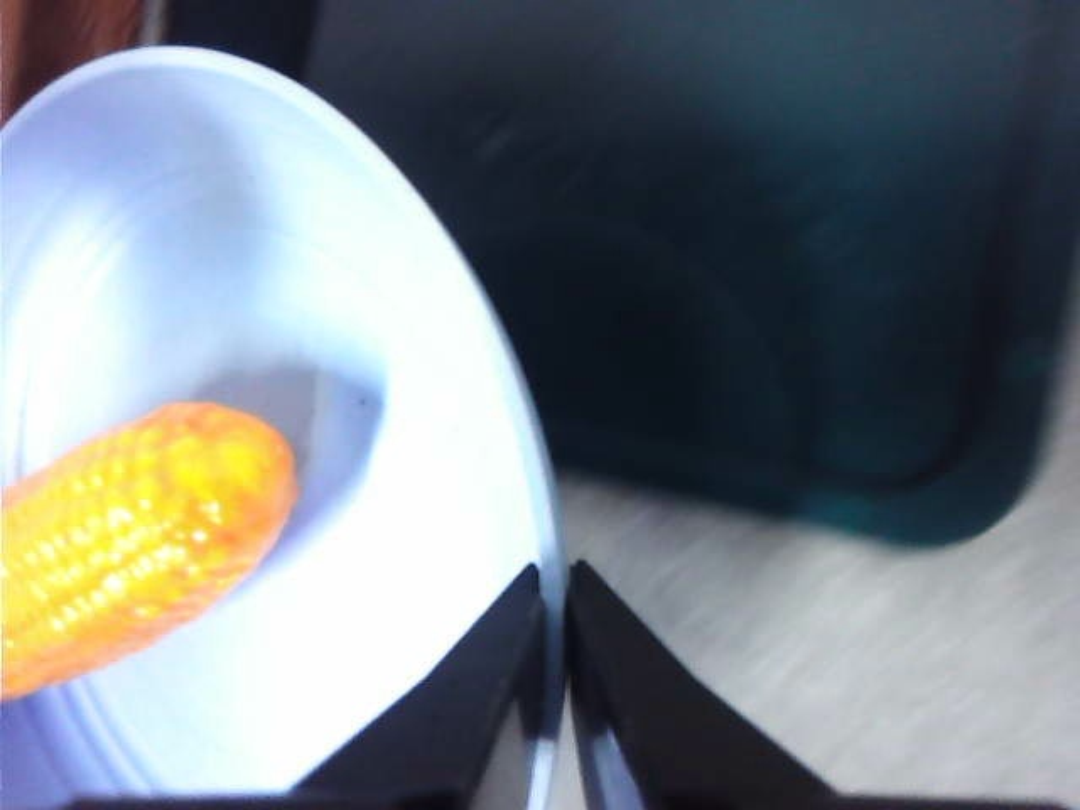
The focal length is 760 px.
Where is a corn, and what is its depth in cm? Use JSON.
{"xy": [135, 525], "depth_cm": 14.6}
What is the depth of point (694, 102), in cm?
17.8
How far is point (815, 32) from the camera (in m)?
0.166
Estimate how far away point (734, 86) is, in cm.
17.4
